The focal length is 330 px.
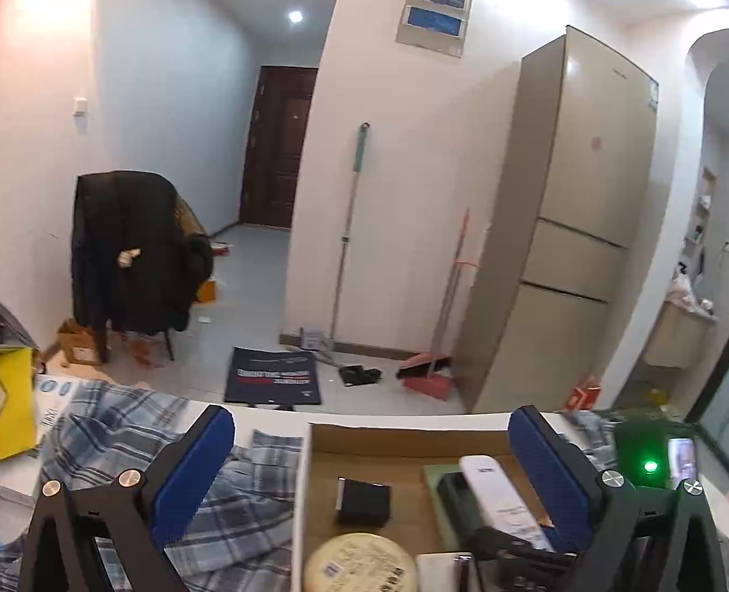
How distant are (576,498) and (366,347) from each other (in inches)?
67.36

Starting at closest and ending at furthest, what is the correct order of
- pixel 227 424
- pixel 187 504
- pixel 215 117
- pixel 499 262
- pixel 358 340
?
pixel 187 504
pixel 227 424
pixel 499 262
pixel 358 340
pixel 215 117

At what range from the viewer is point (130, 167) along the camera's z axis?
165.4cm

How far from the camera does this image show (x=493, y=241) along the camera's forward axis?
143.6 cm

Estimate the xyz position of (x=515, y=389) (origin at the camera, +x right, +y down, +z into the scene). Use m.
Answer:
(0.668, 0.409, 1.310)

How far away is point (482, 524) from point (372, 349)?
1.572 m

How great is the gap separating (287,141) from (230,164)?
757mm

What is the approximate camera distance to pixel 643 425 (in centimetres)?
10.1

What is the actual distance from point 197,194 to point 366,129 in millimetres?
2138

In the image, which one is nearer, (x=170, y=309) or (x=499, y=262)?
(x=170, y=309)

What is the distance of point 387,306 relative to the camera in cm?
166.8

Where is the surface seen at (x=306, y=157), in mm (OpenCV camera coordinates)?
(-269, -639, 1409)

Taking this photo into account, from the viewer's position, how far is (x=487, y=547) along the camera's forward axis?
6.44 inches

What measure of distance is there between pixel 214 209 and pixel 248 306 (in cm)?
177.8

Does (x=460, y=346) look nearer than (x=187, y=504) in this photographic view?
No

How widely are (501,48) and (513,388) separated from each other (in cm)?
163.2

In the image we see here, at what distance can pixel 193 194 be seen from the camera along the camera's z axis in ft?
8.799

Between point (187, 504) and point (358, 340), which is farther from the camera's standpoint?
point (358, 340)

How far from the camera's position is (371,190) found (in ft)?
4.799

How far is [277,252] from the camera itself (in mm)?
3236

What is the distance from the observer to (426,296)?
164.2 cm

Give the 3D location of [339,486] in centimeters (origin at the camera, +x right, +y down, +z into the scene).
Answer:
(-2.0, 14.4, 21.9)

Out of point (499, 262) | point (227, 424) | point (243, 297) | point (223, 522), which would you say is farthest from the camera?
point (243, 297)
